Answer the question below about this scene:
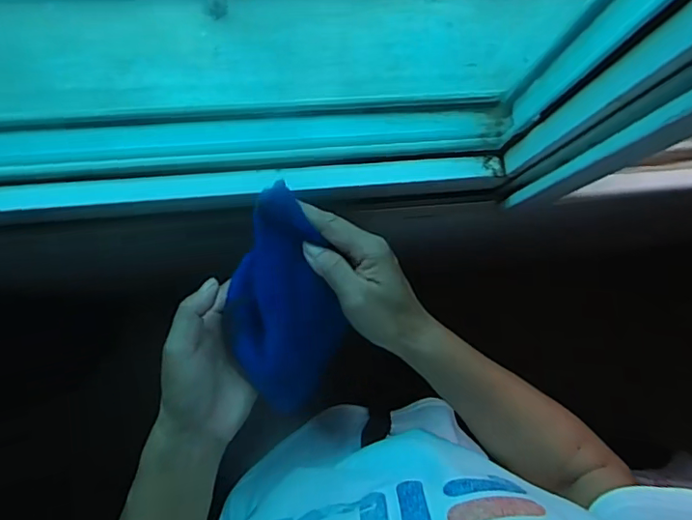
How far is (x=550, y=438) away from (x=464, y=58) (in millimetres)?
377

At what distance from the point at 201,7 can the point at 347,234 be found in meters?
0.302

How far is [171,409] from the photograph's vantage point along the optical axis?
0.400m

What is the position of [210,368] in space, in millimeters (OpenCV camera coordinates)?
(-101, 82, 418)

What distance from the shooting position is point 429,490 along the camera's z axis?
35.0 cm

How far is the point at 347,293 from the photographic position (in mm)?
389

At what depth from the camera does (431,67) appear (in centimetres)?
55.3

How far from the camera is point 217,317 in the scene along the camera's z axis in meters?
0.438

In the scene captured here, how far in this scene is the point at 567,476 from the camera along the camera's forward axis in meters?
0.414

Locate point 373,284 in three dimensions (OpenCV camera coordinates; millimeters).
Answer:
(20, 18, 397)

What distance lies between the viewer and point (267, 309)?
41.4 cm

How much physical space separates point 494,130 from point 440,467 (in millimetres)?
275

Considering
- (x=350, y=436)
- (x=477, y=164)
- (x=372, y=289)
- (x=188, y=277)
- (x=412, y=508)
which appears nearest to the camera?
(x=412, y=508)

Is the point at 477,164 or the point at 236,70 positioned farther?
the point at 236,70

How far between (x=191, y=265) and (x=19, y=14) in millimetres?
324

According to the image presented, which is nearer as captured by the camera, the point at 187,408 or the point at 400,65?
the point at 187,408

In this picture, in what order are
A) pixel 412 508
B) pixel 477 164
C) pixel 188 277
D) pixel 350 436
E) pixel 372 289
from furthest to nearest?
1. pixel 188 277
2. pixel 350 436
3. pixel 477 164
4. pixel 372 289
5. pixel 412 508

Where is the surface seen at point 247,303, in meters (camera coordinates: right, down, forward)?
(-0.075, 0.033, 0.425)

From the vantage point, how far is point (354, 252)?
0.400 m

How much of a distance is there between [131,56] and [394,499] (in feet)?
1.513

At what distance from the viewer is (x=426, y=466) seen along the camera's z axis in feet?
1.260

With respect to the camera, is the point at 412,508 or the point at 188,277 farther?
the point at 188,277

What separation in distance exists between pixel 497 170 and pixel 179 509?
0.361 metres
